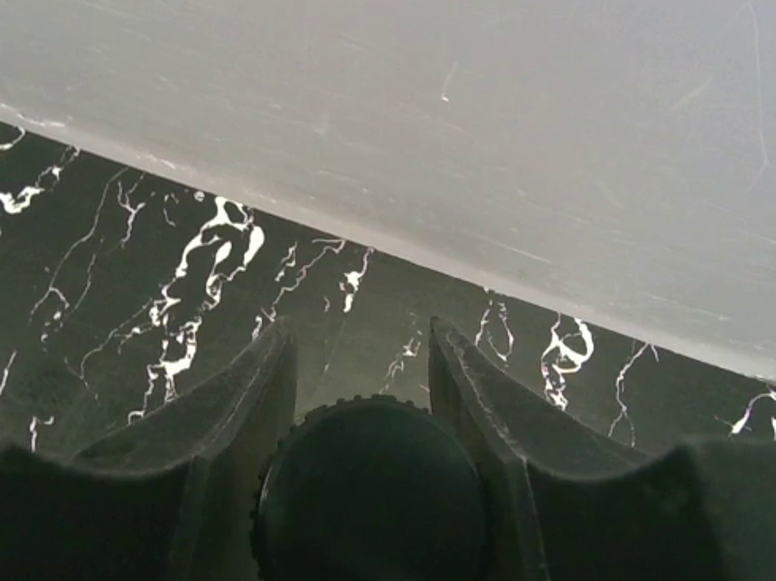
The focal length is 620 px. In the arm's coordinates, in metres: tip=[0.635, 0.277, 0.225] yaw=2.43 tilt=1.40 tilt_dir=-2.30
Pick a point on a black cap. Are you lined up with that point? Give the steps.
Black cap: at (372, 530)
Spot straight below the gripper: (330, 486)
Offset right in the image ≈ -0.003 m
Offset up in the image ≈ -0.049 m
Image right, in the arm's axes = (cos(yaw), sin(yaw)) = (cos(2.43), sin(2.43)) = (-0.757, 0.653)
Image up, in the arm's axes = (-sin(yaw), cos(yaw)) = (-0.653, -0.757)
Move = offset right × image right + offset up × image up = -0.003 × (-0.757, 0.653) + (-0.049) × (-0.653, -0.757) = (0.034, 0.035) m
Goal = tip + move = (0.635, 0.277) + (0.034, 0.035) = (0.669, 0.312) m
Distance to move = √(0.034² + 0.035²) = 0.049 m
Lined up (within 0.02 m)? 0.049 ≥ 0.02, so no
